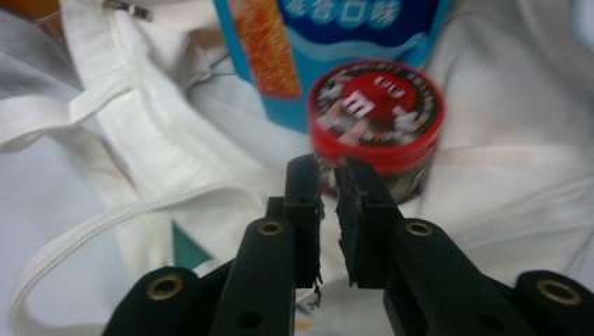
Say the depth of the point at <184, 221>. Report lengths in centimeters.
16.1 cm or so.
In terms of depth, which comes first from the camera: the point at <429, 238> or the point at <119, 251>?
The point at <429, 238> is closest.
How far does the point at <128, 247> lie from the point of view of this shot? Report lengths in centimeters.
Looks like 19.2 cm.
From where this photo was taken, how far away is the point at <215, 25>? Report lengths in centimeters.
Depth: 24.9 cm.
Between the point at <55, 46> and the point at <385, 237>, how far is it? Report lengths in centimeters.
Around 31.7 cm, point to point.
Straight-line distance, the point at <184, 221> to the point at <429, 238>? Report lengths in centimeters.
I'd say 13.0 cm.
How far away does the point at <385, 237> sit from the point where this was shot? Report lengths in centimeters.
Maybe 7.7 cm.
